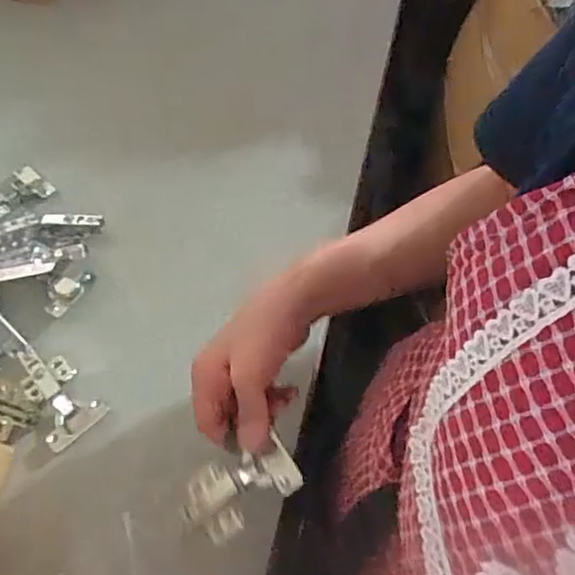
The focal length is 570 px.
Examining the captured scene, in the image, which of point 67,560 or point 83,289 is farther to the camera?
point 83,289

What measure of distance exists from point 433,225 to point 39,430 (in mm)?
404

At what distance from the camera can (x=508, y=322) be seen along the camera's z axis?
0.710 feet

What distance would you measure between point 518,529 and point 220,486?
256mm

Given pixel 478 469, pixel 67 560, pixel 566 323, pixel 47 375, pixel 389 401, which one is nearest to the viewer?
pixel 566 323

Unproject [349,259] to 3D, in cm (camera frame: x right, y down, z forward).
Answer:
(4.7, -2.1, 43.2)

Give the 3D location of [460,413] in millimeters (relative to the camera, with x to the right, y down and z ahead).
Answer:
(71, 52, 234)

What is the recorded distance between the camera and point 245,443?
42.3cm

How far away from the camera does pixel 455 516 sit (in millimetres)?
237

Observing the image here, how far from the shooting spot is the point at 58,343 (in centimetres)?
57.6

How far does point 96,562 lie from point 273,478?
7.01 inches

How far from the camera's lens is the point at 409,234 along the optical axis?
1.445ft

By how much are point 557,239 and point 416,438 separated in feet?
0.379

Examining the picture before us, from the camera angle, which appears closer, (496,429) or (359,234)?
(496,429)

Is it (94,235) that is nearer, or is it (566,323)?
(566,323)

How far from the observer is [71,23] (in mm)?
998

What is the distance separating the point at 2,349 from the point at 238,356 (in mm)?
291

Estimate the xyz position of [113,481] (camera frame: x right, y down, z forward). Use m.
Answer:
(-0.152, 0.169, 0.494)

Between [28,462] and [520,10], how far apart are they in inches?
27.78

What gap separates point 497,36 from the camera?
66.8 centimetres

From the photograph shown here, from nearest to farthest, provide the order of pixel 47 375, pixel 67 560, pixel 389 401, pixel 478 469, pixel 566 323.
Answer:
pixel 566 323
pixel 478 469
pixel 389 401
pixel 67 560
pixel 47 375

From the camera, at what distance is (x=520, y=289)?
8.47 inches

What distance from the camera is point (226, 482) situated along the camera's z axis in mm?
425
